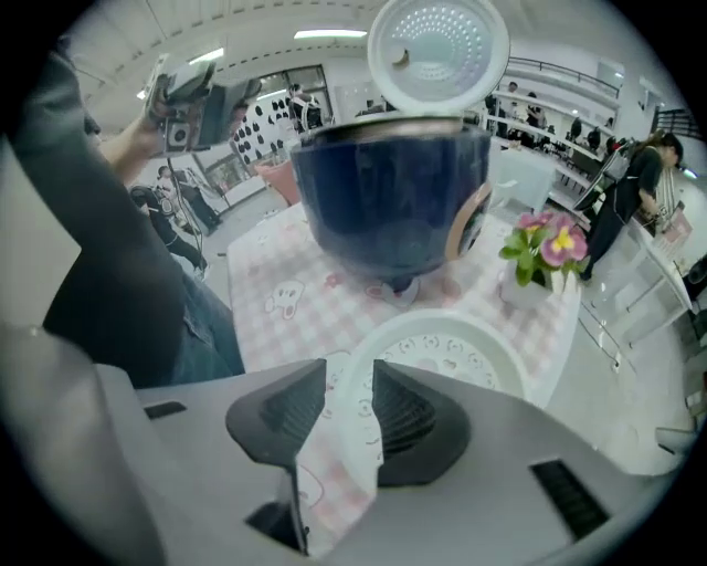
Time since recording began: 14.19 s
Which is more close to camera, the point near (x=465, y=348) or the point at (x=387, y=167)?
point at (x=387, y=167)
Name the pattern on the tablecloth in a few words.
Pink and white checks with cartoon figures
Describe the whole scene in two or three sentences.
A wide-angle view from behind a dark two-fingered gripper shows a table with a cartoon-print cloth, holding a dark blue pot-like appliance with its pale lid raised, a white plate and a small flowering plant. Someone on the left holds up a device, and other people are busy in the bright, white room behind. Shelves and ceiling lights are visible in the background.
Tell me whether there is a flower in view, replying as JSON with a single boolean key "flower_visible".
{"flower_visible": true}
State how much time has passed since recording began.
14.19 seconds have passed since recording began.
